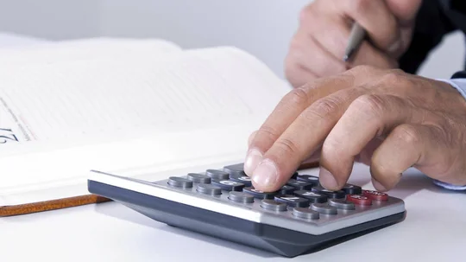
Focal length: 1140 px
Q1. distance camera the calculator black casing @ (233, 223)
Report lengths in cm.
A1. 53.4

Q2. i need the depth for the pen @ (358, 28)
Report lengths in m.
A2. 0.909

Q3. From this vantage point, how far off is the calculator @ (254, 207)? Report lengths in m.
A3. 0.553

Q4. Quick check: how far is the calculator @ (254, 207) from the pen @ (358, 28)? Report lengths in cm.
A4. 37.9

